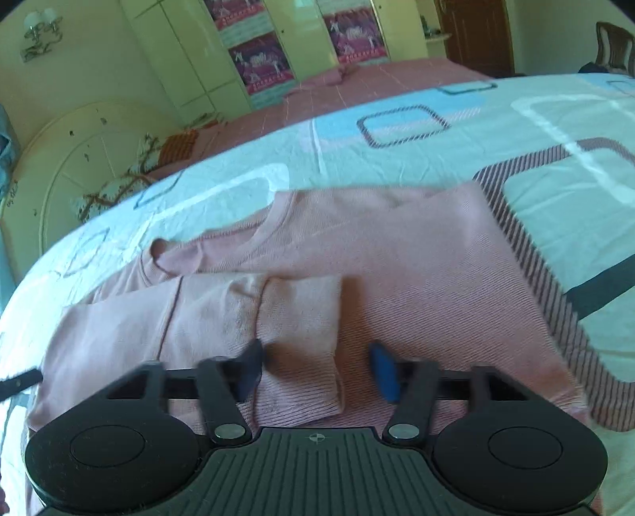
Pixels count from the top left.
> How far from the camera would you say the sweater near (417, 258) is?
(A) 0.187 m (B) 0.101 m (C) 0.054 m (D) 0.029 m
(A)
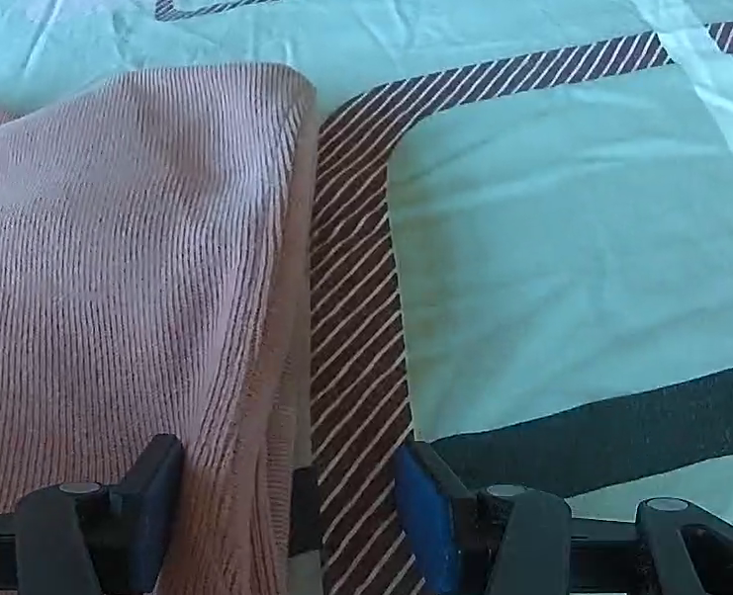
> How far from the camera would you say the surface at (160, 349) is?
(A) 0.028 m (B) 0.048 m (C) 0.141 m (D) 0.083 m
(C)
